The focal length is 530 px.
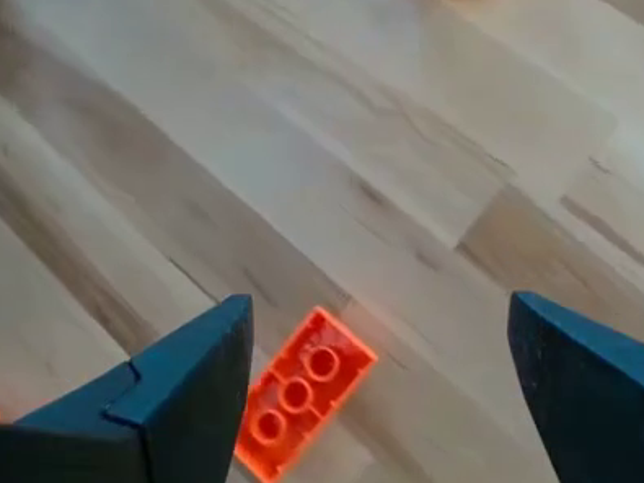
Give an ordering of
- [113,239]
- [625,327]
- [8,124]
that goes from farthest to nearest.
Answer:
[8,124] → [113,239] → [625,327]

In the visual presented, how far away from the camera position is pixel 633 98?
227 mm

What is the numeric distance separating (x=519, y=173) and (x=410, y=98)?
61 millimetres

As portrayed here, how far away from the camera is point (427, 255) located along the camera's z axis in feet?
0.76

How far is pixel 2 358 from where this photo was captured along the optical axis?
0.850 ft

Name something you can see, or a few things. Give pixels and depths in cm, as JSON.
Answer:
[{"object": "orange block", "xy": [300, 394], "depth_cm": 21.1}]

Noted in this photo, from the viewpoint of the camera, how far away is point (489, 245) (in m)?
0.23

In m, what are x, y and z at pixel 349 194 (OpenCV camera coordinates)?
(0.013, -0.022, 0.243)

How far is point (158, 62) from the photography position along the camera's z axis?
0.27 meters

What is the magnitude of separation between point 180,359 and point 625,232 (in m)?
0.21

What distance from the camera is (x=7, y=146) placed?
0.920 feet

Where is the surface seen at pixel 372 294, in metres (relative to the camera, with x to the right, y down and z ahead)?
(0.022, 0.023, 0.233)

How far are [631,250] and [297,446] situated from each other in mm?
159

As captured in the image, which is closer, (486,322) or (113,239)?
(486,322)

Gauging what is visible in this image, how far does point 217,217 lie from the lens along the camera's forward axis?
0.25 metres

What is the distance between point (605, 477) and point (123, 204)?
0.782ft

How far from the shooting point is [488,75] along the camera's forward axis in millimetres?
241

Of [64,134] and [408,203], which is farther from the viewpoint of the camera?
[64,134]
